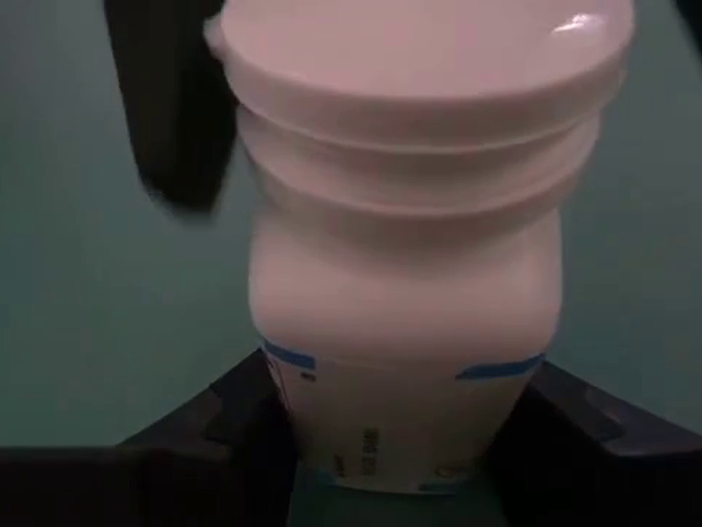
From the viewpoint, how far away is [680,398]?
105 mm

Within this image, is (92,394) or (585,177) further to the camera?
(585,177)

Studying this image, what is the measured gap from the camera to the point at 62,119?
21.0cm

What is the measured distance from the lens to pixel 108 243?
155mm

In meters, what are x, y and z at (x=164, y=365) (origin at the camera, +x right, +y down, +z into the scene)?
(-0.049, 0.026, 0.122)

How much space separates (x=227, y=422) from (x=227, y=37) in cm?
4.7

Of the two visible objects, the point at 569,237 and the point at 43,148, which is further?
the point at 43,148

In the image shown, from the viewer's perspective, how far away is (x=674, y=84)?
0.610ft

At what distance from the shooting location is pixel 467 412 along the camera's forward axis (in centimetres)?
6.9

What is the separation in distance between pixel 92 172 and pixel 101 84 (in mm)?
72

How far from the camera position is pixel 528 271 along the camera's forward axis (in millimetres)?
58

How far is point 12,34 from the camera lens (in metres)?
0.279

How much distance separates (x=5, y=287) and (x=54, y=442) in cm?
6.2

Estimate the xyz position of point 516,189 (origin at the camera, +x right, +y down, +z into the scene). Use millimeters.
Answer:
(18, -8, 52)

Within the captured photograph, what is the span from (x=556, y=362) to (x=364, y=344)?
76 millimetres

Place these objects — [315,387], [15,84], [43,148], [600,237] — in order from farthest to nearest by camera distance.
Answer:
[15,84] → [43,148] → [600,237] → [315,387]

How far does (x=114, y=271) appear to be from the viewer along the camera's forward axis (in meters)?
0.146
